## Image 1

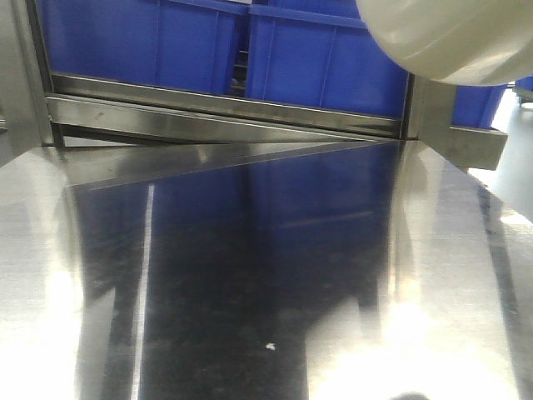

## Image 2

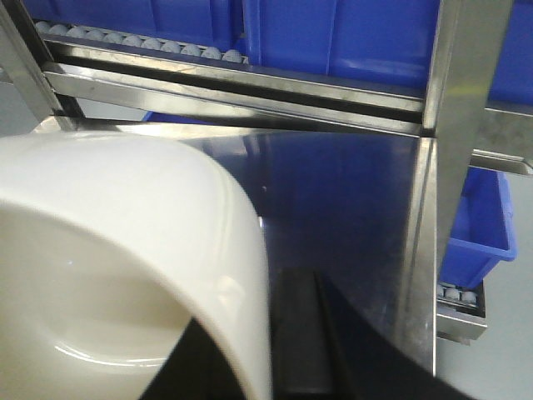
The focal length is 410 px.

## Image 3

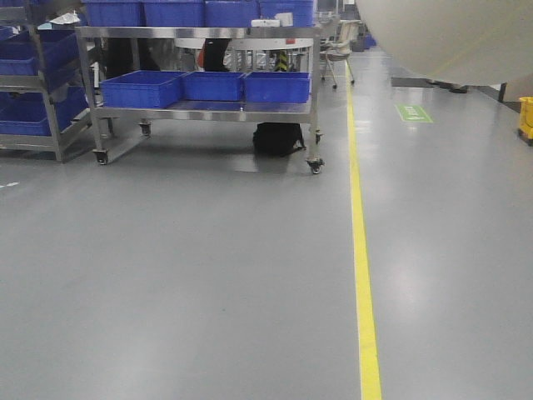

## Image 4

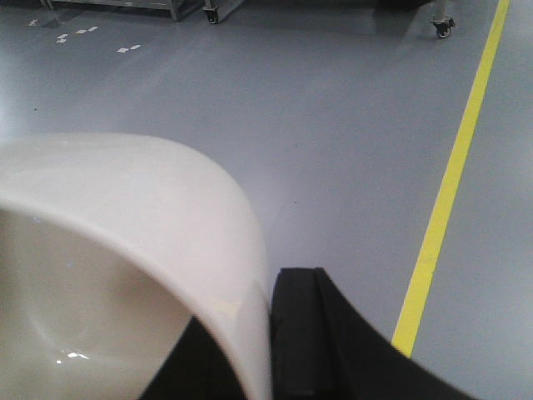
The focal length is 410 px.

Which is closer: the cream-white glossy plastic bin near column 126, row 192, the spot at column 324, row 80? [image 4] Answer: The cream-white glossy plastic bin near column 126, row 192.
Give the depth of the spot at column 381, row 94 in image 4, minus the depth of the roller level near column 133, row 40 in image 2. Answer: 44.9 inches.
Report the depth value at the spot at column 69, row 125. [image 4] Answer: 80.8 inches.
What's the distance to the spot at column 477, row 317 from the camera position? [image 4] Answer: 43.0 inches.
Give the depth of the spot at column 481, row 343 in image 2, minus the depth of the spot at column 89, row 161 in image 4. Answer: 38.2 inches.
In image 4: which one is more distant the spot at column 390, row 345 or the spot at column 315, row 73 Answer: The spot at column 315, row 73.
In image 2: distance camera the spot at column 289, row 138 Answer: 21.9 inches.
